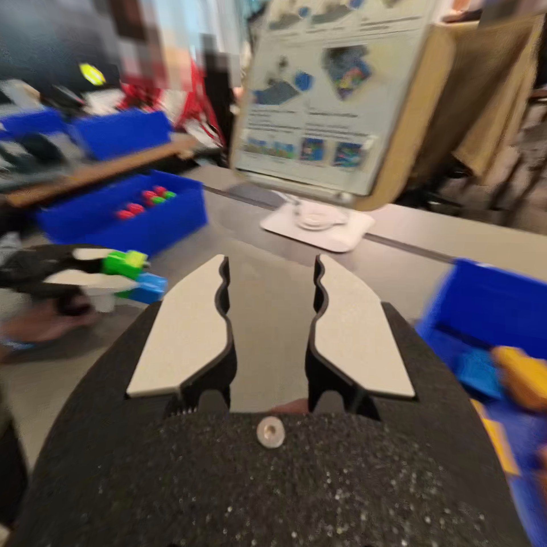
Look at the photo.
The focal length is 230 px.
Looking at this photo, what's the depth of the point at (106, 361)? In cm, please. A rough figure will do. It's 7cm away.
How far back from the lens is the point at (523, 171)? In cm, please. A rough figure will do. Roughly 198cm.
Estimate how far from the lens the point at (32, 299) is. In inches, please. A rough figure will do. Depth: 12in.
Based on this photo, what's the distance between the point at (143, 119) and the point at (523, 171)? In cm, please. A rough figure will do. Somewhere around 288cm.
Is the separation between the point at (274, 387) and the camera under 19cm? No
